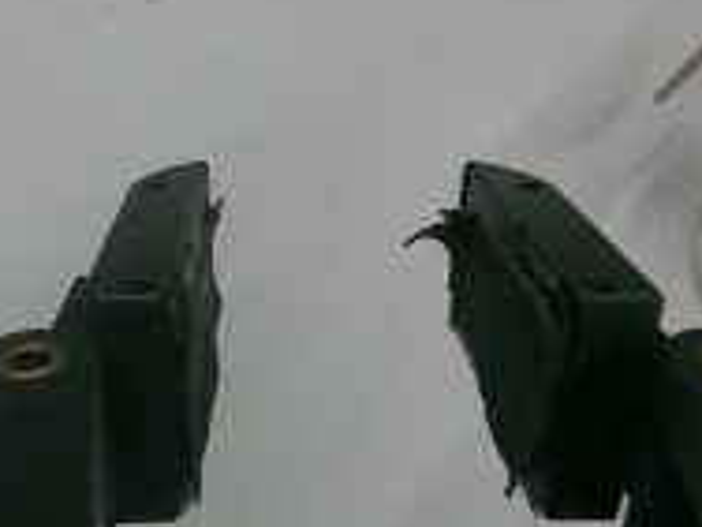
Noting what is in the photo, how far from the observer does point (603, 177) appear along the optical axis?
259 millimetres

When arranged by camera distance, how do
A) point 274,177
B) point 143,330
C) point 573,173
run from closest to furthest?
1. point 143,330
2. point 274,177
3. point 573,173

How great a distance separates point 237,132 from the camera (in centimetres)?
23.6

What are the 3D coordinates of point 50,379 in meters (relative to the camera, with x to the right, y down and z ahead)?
(-0.027, 0.010, 0.071)

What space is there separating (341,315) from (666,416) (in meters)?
0.14

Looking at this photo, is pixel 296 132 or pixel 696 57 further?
pixel 696 57

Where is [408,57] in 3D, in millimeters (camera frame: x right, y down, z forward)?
(18, -67, 267)

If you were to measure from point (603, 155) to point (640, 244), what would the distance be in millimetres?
33

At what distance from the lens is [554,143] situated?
0.26 meters

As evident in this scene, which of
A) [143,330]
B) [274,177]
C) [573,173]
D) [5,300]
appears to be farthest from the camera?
[573,173]

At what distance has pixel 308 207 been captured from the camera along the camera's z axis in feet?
0.75

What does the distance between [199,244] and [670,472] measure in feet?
0.18

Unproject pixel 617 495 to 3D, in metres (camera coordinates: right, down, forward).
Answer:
(0.027, 0.023, 0.085)

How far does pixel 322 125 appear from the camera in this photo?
0.802 feet

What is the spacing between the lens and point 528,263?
90 mm

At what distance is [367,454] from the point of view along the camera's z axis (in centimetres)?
19.8

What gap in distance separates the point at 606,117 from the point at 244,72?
120 mm

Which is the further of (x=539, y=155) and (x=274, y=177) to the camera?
(x=539, y=155)

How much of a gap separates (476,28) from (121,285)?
0.743 ft

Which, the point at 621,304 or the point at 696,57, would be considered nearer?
the point at 621,304

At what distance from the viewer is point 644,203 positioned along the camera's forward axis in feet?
0.85

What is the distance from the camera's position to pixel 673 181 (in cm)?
26.6

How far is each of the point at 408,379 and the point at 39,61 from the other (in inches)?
5.58
